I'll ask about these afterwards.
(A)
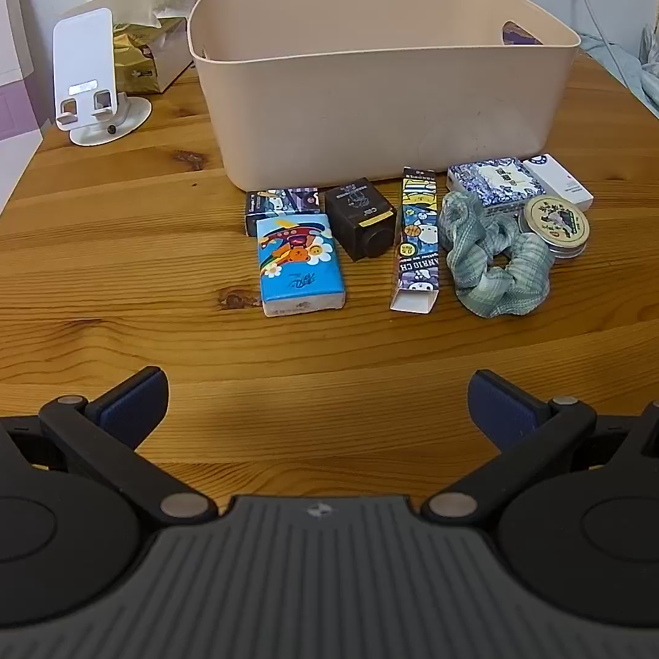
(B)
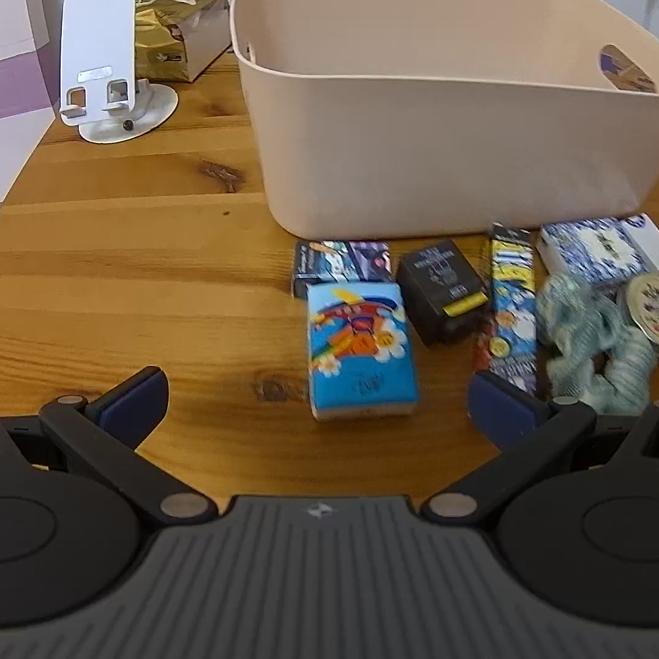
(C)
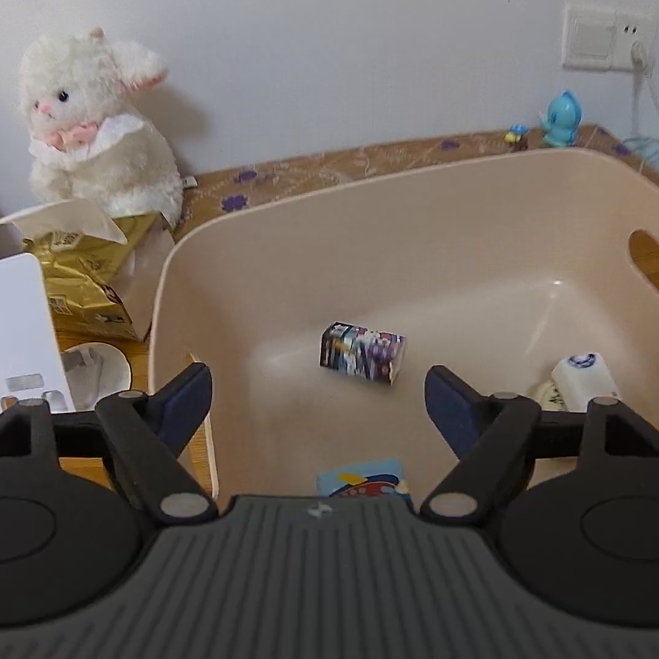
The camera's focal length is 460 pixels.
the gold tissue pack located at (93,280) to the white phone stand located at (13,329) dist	84mm
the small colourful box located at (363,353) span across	31mm
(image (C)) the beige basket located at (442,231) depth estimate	292mm
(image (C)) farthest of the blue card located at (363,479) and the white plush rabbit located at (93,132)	the white plush rabbit
